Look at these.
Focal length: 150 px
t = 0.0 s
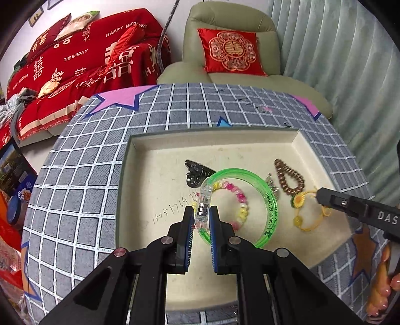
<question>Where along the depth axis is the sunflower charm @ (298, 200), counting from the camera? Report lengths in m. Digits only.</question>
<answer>0.175</answer>
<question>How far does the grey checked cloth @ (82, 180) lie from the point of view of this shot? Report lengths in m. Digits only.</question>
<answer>0.185</answer>
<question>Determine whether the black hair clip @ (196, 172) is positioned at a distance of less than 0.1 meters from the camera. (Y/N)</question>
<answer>N</answer>
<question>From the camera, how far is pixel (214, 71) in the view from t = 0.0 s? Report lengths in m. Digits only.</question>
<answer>0.788</answer>
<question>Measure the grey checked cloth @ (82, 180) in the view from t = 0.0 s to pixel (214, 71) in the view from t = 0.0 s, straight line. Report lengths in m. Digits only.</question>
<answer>0.895</answer>
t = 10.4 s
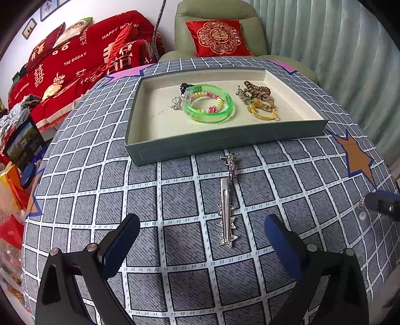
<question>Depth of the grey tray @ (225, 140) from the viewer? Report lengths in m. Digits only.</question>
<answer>0.168</answer>
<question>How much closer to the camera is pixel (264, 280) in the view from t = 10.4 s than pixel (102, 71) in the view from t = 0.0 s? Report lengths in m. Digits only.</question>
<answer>0.619</answer>
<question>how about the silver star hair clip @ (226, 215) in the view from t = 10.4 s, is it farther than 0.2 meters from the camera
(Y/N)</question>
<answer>N</answer>
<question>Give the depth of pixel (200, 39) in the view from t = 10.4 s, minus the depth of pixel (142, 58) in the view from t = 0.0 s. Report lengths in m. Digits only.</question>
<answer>0.184</answer>
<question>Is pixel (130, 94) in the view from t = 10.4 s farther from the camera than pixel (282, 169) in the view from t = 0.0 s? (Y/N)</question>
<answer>Y</answer>
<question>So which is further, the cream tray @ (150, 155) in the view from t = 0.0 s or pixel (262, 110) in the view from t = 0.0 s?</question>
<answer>pixel (262, 110) in the view from t = 0.0 s</answer>
